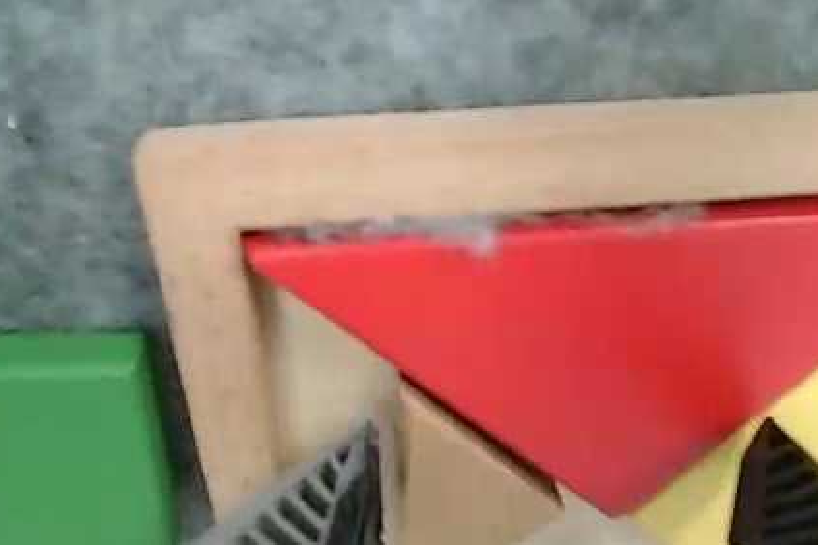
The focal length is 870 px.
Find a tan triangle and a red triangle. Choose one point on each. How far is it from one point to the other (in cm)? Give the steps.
Tan triangle: pixel (474, 501), depth ≈ 14.1 cm
Red triangle: pixel (608, 346), depth ≈ 13.2 cm
Difference in the image plane ≈ 3.2 cm
Depth difference = 14.1 − 13.2 = 0.9 cm
Straight-line distance = √(difference in the image plane² + depth difference²) = √(3.2² + 0.9²) = 3.3 cm
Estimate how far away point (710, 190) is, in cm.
12.2
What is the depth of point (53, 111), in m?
0.119
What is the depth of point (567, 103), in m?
0.122
